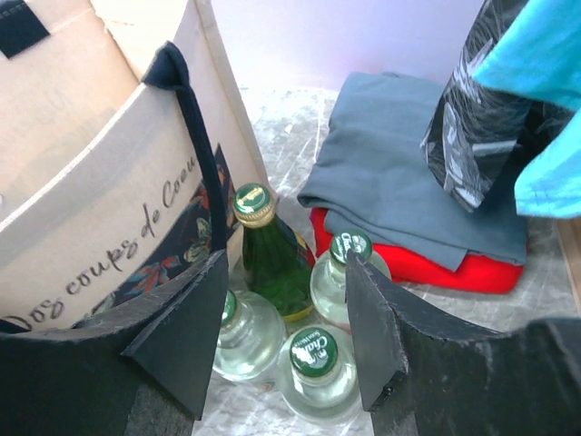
Sweeping left in the camera image, does the gripper travel away from or toward the strap at (168, 74)?
Answer: toward
If this photo were printed on thin paper, held up to a light and viewed from the back, on which side would the canvas bag at (85, 236) be: right or left?
Answer: right
Measuring the strap at (168, 74)'s sideways offset from the gripper along the camera's right-to-left axis, is it negative or positive?
Answer: positive
